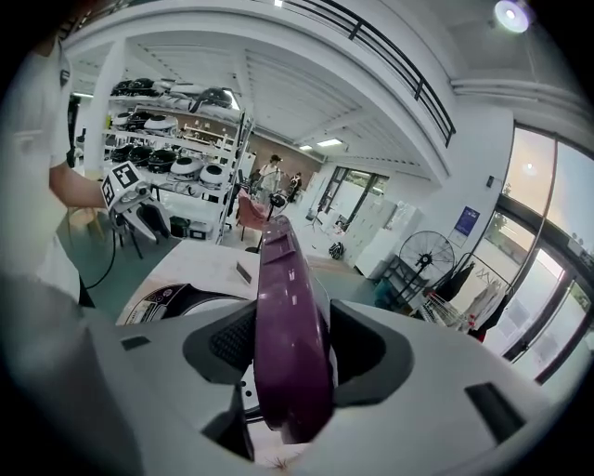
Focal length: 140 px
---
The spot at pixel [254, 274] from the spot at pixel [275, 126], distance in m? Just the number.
5.65
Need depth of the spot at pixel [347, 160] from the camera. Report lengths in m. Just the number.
4.80
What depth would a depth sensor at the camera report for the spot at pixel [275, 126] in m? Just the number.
4.43
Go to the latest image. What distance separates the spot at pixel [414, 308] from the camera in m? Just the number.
1.98
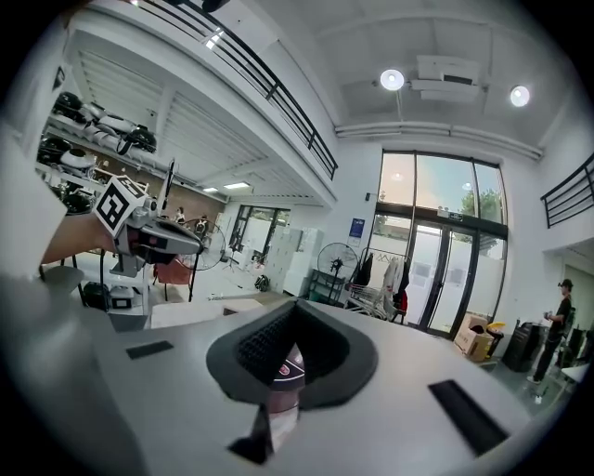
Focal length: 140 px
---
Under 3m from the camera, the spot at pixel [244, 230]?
Nope
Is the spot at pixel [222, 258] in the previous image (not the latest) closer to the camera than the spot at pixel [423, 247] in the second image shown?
Yep
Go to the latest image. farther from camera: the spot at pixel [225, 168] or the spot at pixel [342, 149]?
spot at pixel [342, 149]
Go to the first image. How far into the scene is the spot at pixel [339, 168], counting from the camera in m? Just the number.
5.24
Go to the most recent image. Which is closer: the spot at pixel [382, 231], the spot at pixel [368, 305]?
spot at pixel [368, 305]
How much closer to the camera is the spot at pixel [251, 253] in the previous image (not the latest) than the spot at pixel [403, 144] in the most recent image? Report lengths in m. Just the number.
2.17
